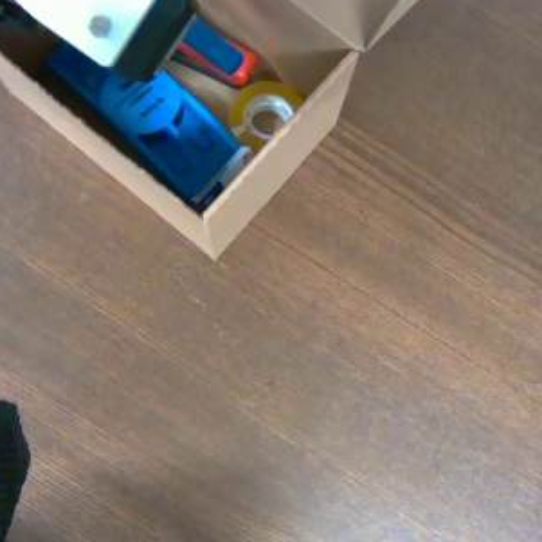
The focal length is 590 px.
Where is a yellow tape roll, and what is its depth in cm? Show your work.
Location: (265, 103)
Edges: (236, 135), (286, 85)
Apparent size = sqrt((286 - 236)^2 + (135 - 85)^2) = 71 px
True size ≈ 5.0 cm
Distance from the camera = focal length * true size / apparent size = 590 * 5.0 / 71 = 41.5 cm
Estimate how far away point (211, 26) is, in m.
0.43
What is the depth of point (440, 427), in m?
0.38
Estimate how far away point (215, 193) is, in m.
0.39
